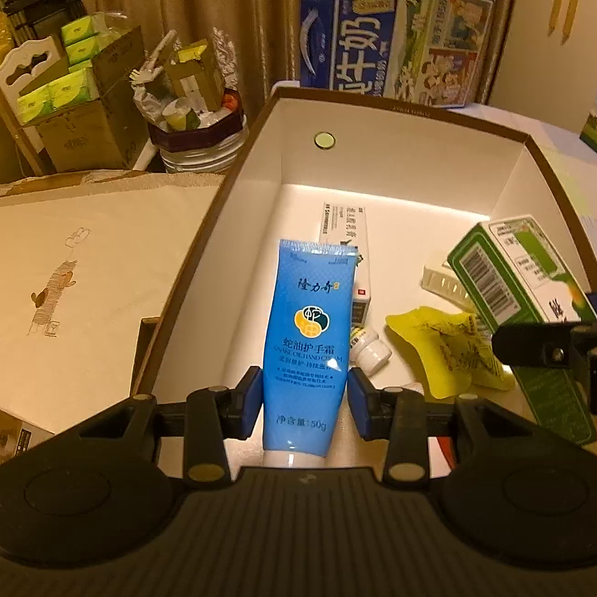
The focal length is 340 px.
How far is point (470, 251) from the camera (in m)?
0.145
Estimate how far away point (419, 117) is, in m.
0.261
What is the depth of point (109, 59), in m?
0.651
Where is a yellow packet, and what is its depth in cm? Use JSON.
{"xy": [444, 354], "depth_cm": 22.1}
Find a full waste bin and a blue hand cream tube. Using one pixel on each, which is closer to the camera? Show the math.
Full waste bin: pixel (196, 123), depth ≈ 83.7 cm
Blue hand cream tube: pixel (309, 321), depth ≈ 15.7 cm
Depths: 15.7 < 83.7
Closer to the camera: blue hand cream tube
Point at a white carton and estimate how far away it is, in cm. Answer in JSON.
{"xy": [342, 225], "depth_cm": 27.5}
